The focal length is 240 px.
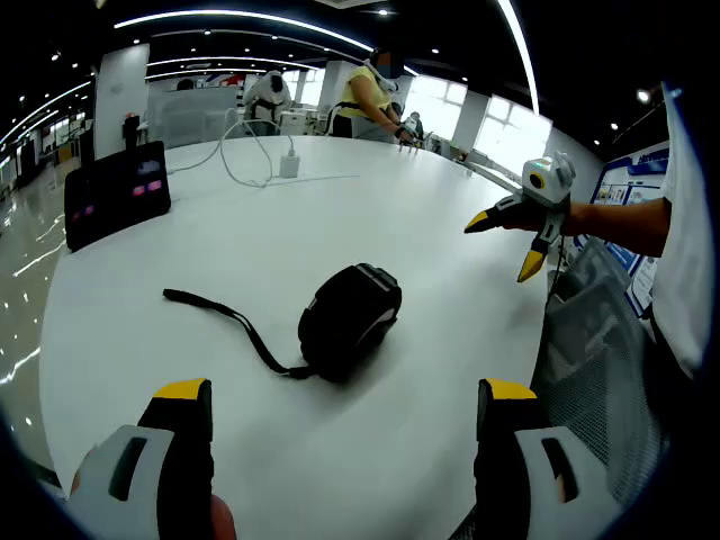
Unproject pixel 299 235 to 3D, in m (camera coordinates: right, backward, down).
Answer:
(-0.082, -0.353, -0.059)

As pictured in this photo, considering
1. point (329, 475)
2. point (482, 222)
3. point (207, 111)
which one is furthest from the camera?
point (207, 111)

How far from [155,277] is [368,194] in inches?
19.16

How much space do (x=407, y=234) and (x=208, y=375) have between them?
15.39 inches

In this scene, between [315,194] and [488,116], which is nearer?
[315,194]

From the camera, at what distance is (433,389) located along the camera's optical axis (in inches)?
8.06

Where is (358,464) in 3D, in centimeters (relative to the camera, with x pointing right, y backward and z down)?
(0.4, -14.1, 14.6)

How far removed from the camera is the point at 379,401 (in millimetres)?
187

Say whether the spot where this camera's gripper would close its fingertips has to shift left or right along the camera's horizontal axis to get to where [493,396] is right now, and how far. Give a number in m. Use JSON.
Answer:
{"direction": "right", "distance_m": 0.057}

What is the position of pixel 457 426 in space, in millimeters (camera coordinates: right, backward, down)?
(98, -176, 144)

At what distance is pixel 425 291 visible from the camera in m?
0.32

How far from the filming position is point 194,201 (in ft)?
1.21

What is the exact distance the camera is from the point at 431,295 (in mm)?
314

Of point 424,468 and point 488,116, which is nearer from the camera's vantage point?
point 424,468

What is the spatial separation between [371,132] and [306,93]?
18.239ft

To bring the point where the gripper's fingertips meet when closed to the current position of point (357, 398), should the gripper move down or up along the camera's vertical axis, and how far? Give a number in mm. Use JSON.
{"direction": "down", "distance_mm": 48}

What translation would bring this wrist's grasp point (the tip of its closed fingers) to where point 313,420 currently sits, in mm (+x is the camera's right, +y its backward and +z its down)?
(-35, -46, 57)

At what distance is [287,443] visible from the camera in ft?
0.46

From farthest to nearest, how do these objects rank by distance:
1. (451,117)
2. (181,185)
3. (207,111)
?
(451,117) → (207,111) → (181,185)

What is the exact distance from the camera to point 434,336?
25.8 cm

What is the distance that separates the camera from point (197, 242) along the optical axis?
0.941 ft

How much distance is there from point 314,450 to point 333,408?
4.0cm

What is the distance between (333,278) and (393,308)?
0.167ft

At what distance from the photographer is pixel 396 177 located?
77.0cm

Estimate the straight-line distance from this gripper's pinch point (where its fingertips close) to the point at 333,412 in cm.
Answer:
8.0

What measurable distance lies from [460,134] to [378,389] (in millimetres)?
6134

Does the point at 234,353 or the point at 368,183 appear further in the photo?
the point at 368,183
